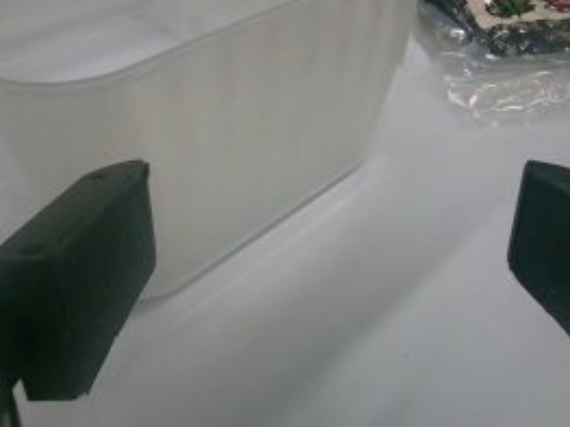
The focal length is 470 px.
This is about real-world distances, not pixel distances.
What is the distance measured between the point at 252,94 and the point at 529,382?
0.123 metres

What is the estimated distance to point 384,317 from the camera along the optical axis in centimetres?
16.1

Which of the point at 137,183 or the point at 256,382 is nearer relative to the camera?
the point at 137,183

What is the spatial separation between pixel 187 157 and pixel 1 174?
0.406ft

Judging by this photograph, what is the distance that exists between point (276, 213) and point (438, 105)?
4.91 inches

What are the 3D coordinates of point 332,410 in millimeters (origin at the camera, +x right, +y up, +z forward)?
(14, -58, 139)

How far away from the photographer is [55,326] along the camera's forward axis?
0.228 feet

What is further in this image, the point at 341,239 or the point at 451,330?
the point at 341,239

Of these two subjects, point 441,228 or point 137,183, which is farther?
point 441,228

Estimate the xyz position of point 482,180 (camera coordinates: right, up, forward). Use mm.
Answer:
(89, 15, 209)

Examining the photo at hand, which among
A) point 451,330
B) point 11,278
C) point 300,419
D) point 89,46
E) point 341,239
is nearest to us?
point 11,278

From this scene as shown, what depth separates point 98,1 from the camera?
0.901ft

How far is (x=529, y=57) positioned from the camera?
0.264 metres

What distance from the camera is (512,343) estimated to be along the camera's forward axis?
15.5 cm

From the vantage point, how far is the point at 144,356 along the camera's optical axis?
0.149m

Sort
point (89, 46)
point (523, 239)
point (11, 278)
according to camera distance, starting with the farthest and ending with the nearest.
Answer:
point (89, 46)
point (523, 239)
point (11, 278)

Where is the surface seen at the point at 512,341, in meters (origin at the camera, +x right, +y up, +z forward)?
(0.077, -0.043, 0.156)

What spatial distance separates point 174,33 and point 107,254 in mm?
239

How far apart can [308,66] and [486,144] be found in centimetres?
13.1

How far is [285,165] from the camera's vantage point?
0.161 meters

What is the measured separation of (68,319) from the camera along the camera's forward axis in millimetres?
70

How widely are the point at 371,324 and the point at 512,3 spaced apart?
25.1cm

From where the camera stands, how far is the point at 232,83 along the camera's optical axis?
0.118 m
